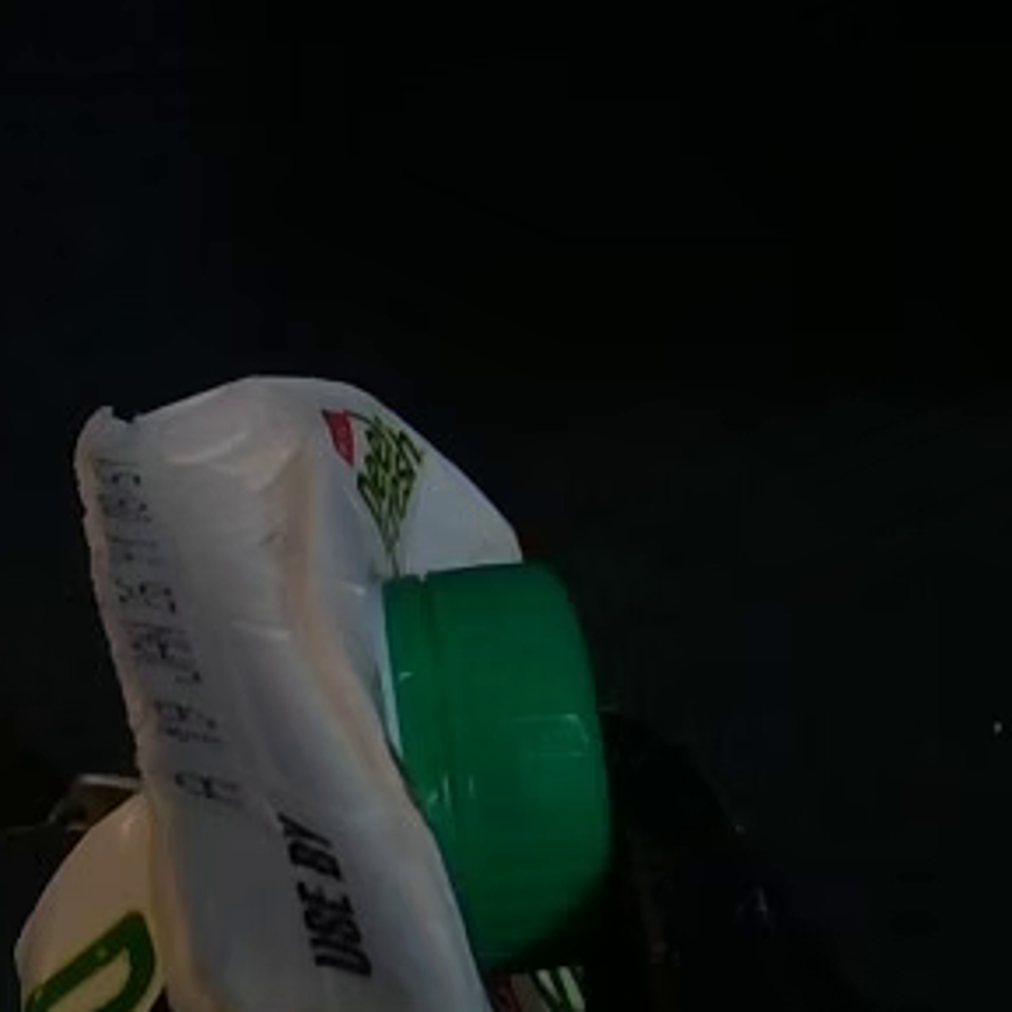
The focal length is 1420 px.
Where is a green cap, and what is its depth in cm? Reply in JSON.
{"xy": [488, 649], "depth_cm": 8.6}
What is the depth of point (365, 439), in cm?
10.9
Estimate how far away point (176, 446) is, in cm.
9.3
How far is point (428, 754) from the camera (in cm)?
8.1
